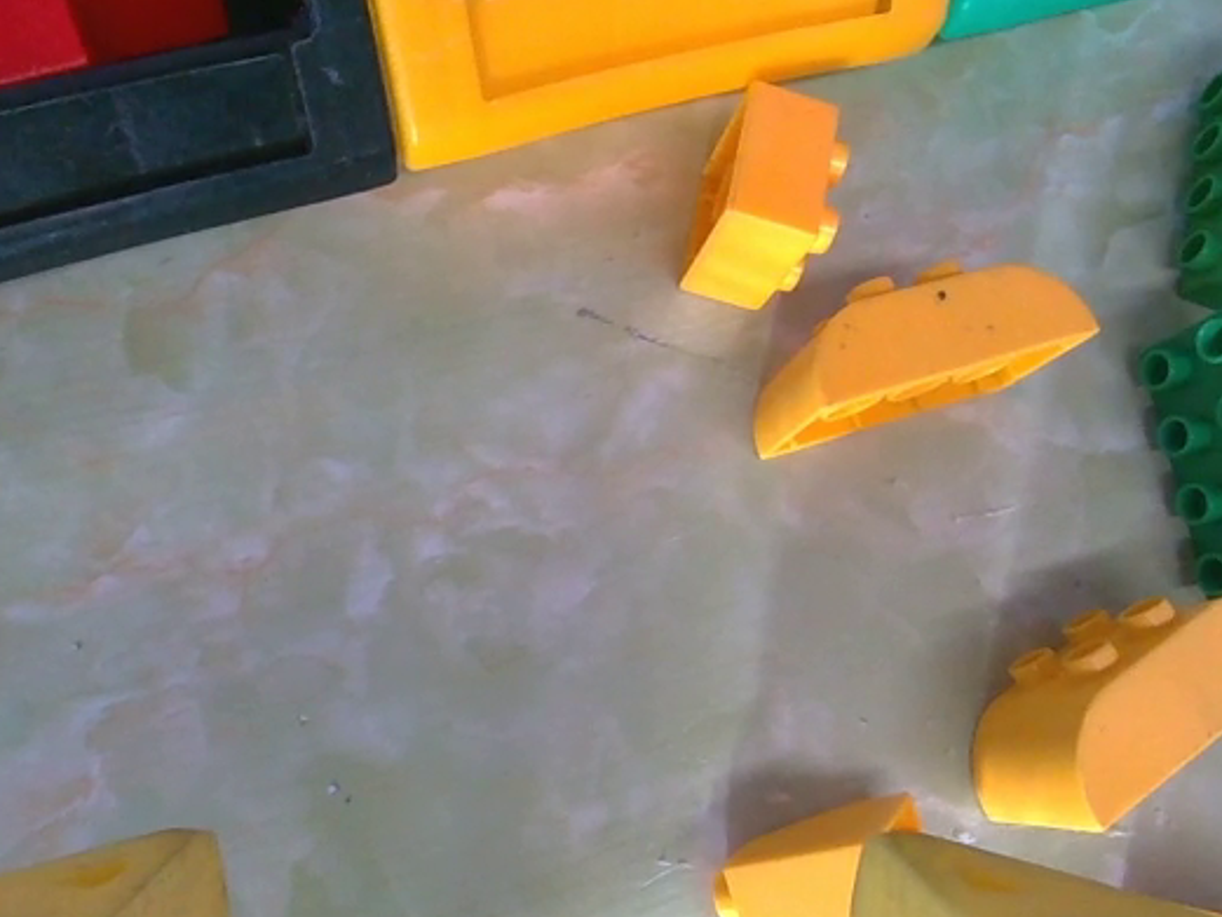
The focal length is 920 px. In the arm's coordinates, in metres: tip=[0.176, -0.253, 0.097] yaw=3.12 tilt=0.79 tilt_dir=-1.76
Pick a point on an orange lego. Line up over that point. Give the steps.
Orange lego: pixel (899, 352)
Going straight down, the gripper lands at: (463, 805)
Offset right in the image ≈ 0.077 m
Offset up in the image ≈ 0.084 m
Image right, in the arm's axes = (cos(yaw), sin(yaw)) = (cos(3.12), sin(3.12)) = (-1.000, 0.022)
Image up, in the arm's axes = (-sin(yaw), cos(yaw)) = (-0.022, -1.000)
Move = offset right × image right + offset up × image up = 0.077 × (-1.000, 0.022) + 0.084 × (-0.022, -1.000) = (-0.079, -0.082) m
Goal = tip + move = (0.176, -0.253) + (-0.079, -0.082) = (0.097, -0.335) m
Length of the move = √((-0.079)² + (-0.082)²) = 0.114 m
Lined up to begin with (within 0.02 m)? 0.114 ≥ 0.02, so no
